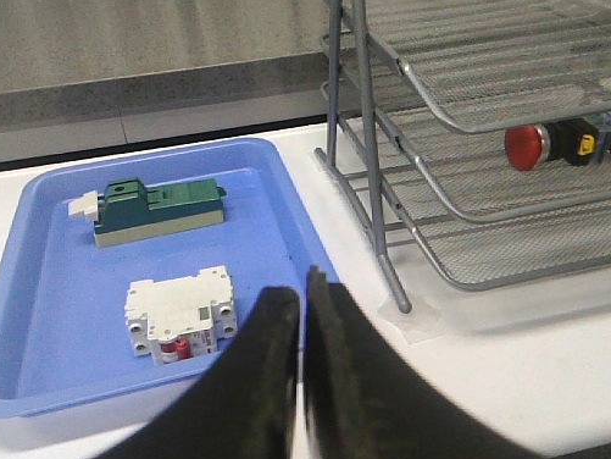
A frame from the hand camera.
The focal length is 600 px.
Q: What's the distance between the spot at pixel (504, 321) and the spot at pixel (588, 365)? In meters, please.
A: 0.063 meters
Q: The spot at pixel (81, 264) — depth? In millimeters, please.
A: 541 millimeters
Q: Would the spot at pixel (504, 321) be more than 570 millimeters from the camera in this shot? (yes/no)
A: no
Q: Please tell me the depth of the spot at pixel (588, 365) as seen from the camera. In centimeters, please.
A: 41.2 centimeters
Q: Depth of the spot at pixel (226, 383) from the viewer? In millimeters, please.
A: 83 millimeters
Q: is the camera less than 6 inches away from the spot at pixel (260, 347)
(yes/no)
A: yes
